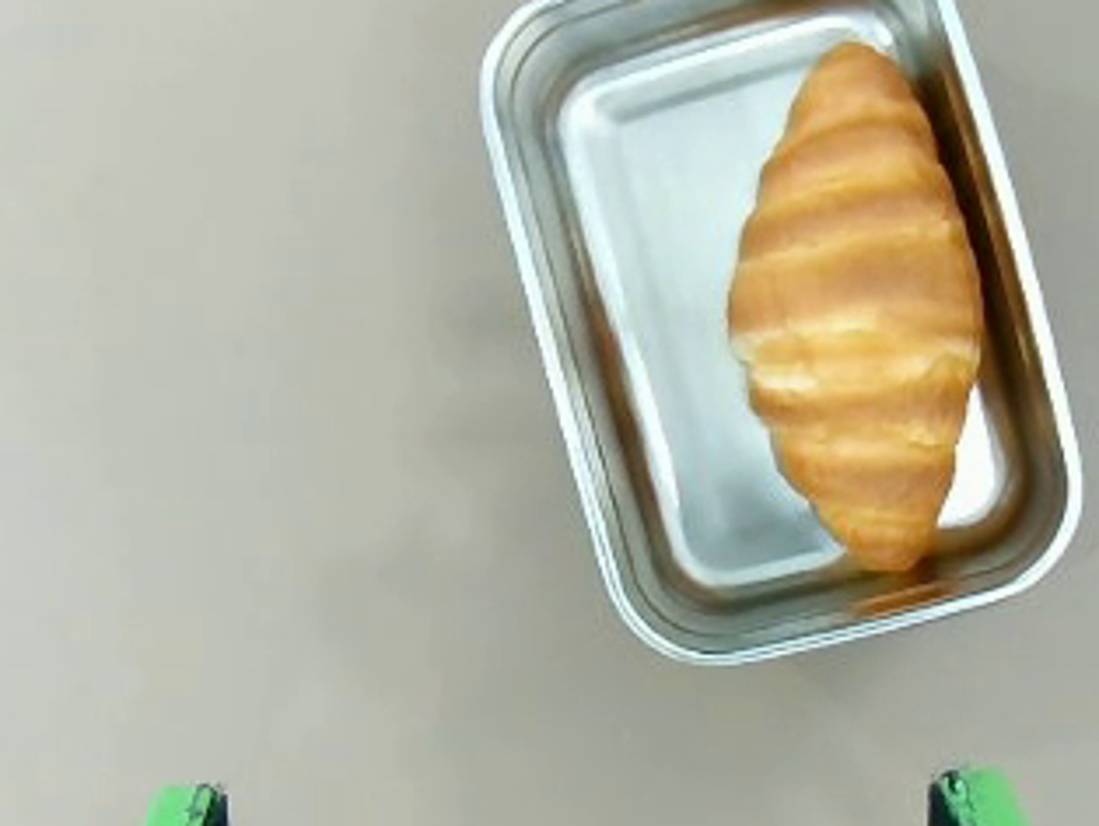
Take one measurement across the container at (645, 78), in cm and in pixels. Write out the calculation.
True span ≈ 12.8 cm
Opposite edges: (545, 352), (1019, 227)
Apparent span = √((1019 − 545)² + (352 − 227)²) = 490 px
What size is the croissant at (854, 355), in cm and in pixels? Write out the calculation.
True span ≈ 14.6 cm
Opposite edges: (854, 47), (854, 561)
Apparent span = 561 − 47 = 514 px
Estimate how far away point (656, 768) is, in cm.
39.3
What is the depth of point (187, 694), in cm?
42.9
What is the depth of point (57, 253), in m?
0.427
